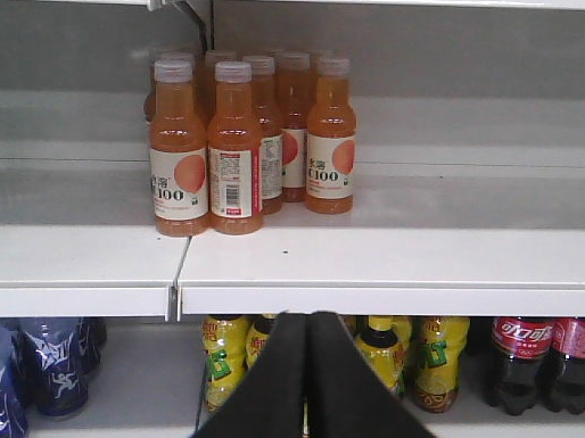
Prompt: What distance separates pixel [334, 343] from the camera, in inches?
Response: Pixel [334, 343] sits about 3.9 in away.

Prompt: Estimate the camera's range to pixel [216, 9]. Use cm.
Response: Looks like 80.2 cm.

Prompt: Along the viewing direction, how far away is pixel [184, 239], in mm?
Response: Close to 667 mm.

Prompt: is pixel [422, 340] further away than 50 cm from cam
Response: Yep.

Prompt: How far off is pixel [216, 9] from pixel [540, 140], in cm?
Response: Somewhere around 53.3 cm.

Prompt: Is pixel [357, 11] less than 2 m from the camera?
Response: Yep.

